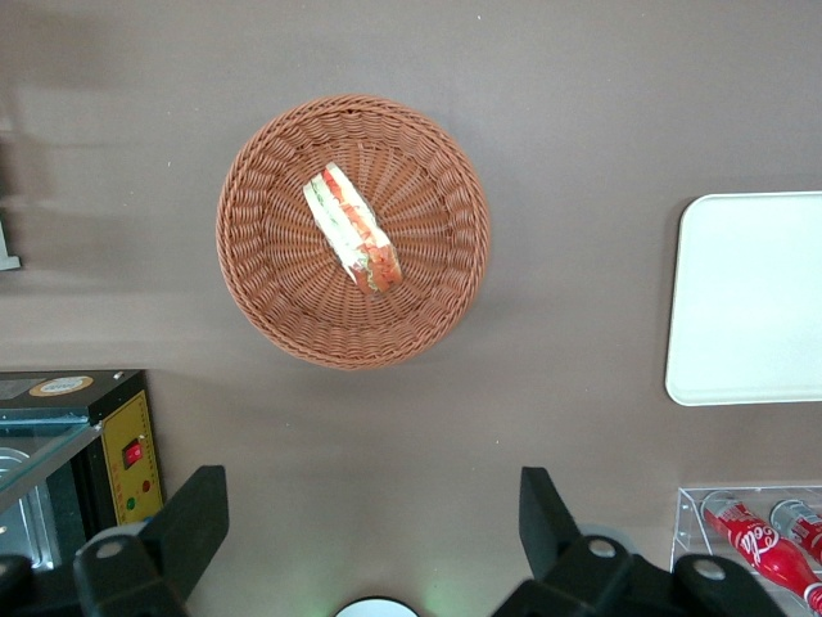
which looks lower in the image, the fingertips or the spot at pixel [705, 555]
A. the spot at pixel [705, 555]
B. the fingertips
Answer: A. the spot at pixel [705, 555]
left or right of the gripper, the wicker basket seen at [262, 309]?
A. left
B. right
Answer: A. left
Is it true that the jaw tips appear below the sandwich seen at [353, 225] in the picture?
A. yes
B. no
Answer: A. yes
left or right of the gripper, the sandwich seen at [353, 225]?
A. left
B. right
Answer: A. left
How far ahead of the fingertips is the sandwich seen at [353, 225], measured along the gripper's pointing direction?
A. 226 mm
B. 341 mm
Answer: B. 341 mm
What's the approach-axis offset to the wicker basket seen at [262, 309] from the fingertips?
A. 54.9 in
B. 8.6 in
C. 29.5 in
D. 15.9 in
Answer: D. 15.9 in
